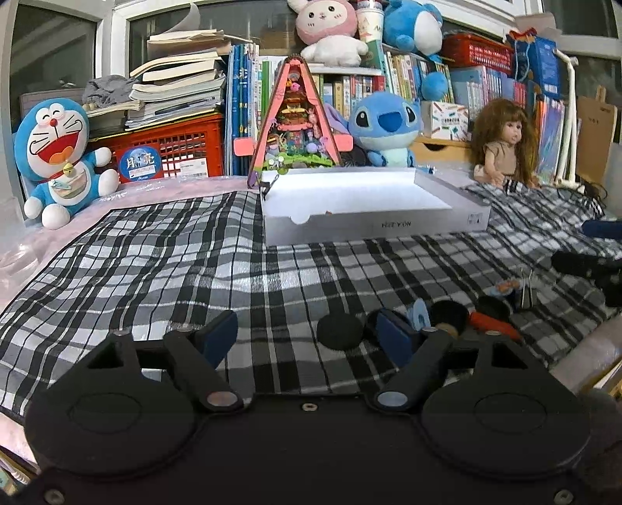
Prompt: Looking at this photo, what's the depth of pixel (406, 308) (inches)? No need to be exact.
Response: approximately 9 inches

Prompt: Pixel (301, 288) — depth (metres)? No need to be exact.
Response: approximately 0.25 metres

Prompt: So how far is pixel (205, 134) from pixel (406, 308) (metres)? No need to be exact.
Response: approximately 0.51 metres

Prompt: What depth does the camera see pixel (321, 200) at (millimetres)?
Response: approximately 438 millimetres

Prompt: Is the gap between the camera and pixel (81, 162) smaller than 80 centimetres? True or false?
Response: true

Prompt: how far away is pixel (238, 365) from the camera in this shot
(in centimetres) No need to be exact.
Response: approximately 17 centimetres

